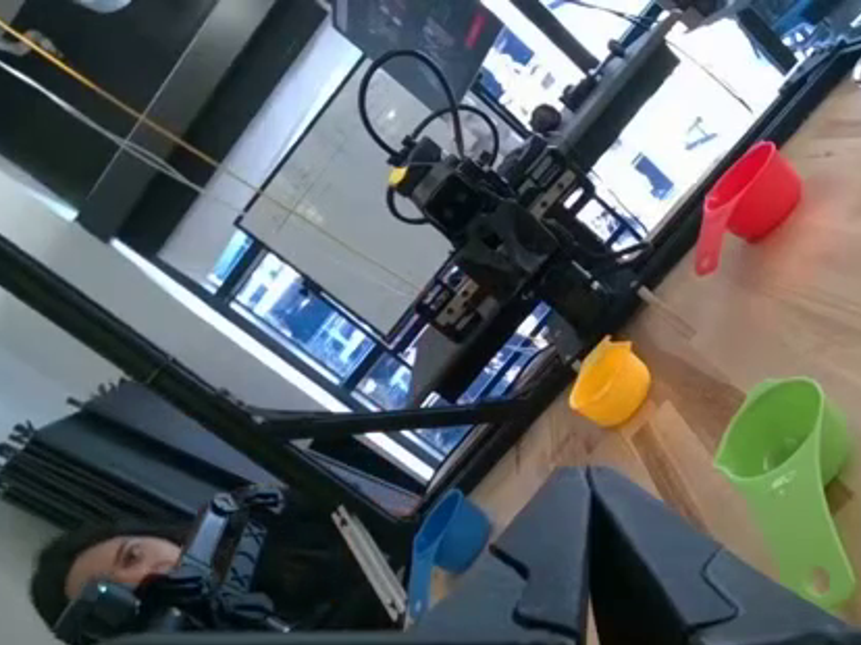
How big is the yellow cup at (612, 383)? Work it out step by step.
Physical span ≈ 7.5 cm
Edge pixels: (594, 420), (631, 346)
Apparent span = √((631 − 594)² + (420 − 346)²) = 83 px
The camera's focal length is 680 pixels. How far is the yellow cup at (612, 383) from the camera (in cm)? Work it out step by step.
Distance from the camera = focal length × physical span ÷ apparent span = 680 × 7.5 ÷ 83 = 61.4 cm
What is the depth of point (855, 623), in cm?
27.9
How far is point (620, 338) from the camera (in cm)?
73.3
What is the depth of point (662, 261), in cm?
74.7
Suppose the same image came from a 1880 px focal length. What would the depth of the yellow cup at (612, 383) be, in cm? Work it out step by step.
Distance from the camera = focal length × physical span ÷ apparent span = 1880 × 7.5 ÷ 83 = 169.9 cm
